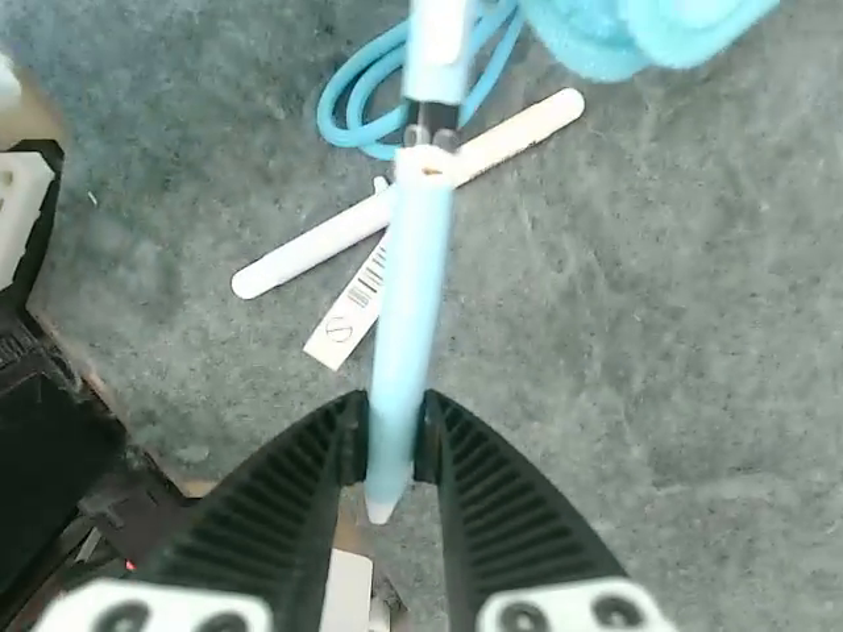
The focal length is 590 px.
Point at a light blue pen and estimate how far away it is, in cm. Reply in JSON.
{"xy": [437, 65], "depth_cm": 10.1}
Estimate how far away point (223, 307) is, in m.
0.23
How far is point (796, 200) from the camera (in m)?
0.23
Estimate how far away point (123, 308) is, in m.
0.23
